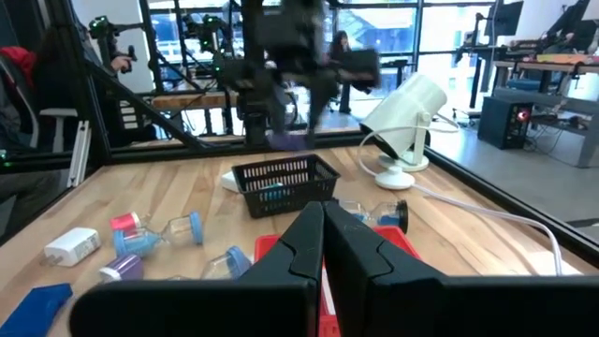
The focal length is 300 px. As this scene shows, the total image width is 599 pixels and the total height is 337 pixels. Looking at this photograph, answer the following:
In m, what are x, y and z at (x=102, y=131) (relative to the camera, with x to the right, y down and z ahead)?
(-0.441, -0.078, 0.682)

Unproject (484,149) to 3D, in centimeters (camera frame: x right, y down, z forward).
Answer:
(192.0, -17.2, 311.7)

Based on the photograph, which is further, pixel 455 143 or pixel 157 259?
pixel 455 143

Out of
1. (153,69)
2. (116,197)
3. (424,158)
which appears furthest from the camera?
(153,69)

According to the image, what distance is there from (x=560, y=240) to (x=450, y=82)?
4.48 metres

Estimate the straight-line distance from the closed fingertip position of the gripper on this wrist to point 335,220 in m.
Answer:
0.02

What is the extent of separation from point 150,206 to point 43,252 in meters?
0.15

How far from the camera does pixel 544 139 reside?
305.5 centimetres

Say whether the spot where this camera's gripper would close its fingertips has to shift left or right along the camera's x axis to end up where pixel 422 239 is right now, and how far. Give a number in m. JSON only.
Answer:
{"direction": "right", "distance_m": 0.153}

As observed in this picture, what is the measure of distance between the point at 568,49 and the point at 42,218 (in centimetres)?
381.6

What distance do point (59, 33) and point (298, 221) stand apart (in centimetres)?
75.4

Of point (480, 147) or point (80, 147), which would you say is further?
point (480, 147)

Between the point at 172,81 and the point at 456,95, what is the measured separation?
359.8 cm

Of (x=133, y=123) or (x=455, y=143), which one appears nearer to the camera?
(x=133, y=123)

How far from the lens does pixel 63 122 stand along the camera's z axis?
1.82 meters

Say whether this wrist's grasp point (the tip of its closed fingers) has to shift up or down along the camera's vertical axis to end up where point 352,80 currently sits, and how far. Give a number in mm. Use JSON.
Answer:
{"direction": "up", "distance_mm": 110}

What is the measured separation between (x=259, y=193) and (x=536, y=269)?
348 millimetres

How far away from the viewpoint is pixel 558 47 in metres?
2.85

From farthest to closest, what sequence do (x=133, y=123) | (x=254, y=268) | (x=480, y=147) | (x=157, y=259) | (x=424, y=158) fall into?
(x=480, y=147) → (x=133, y=123) → (x=424, y=158) → (x=157, y=259) → (x=254, y=268)

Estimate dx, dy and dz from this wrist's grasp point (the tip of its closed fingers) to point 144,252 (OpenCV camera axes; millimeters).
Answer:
(-199, 88, 263)

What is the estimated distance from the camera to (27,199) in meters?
0.56

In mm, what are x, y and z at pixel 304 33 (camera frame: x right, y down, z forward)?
(6, -126, 289)

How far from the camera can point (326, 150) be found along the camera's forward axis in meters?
0.75

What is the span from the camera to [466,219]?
43.8 cm

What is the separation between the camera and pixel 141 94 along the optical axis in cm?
174.3

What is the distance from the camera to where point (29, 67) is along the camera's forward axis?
189.8 cm

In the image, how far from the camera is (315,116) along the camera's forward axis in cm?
33.3
